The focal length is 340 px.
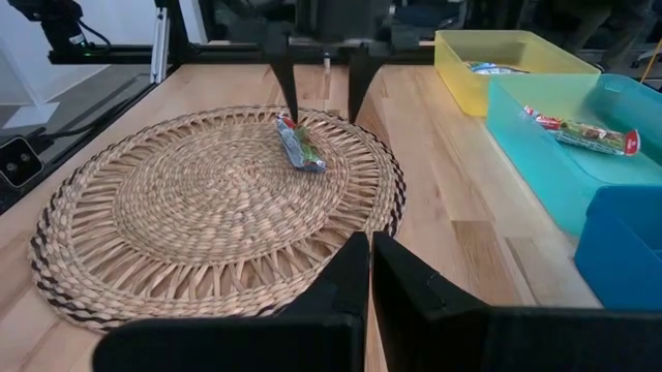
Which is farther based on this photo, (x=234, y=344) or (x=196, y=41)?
(x=196, y=41)

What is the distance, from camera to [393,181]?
36.8 cm

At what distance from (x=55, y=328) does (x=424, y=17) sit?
3304 mm

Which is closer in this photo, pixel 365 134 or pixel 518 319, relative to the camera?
pixel 518 319

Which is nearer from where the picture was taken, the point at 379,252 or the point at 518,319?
the point at 518,319

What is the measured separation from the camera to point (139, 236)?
0.991 feet

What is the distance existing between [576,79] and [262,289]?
1.660 ft

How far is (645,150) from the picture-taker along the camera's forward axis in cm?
41.3

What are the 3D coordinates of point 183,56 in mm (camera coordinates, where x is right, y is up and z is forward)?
(-324, 283, 717)

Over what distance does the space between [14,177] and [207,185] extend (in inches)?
7.92

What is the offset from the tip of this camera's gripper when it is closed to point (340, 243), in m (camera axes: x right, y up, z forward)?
(-0.005, -0.030, 0.184)

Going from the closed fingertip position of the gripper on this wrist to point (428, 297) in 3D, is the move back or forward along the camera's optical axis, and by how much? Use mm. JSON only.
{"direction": "back", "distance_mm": 46}

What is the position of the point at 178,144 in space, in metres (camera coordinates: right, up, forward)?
(-0.201, 0.056, 0.431)

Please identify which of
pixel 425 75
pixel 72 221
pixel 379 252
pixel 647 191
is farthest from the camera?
pixel 425 75

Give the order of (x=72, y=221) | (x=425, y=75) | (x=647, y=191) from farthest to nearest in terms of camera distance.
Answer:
(x=425, y=75) > (x=72, y=221) > (x=647, y=191)

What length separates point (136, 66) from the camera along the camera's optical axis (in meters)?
0.73

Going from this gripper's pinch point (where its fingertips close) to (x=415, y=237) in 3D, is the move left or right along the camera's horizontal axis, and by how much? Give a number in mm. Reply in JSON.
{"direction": "right", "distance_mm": 63}

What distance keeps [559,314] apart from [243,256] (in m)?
0.27

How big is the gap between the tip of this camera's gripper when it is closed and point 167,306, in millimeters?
199

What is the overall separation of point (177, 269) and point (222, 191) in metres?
0.10

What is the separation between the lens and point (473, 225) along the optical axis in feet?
1.04

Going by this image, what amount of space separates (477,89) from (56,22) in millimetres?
826

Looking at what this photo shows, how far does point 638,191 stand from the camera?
0.26 m

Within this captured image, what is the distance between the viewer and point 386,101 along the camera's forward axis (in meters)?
0.56

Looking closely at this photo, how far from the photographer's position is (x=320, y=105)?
546 millimetres

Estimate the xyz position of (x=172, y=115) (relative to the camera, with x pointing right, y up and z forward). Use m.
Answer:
(-0.254, 0.114, 0.522)

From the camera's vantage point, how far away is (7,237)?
30.5cm
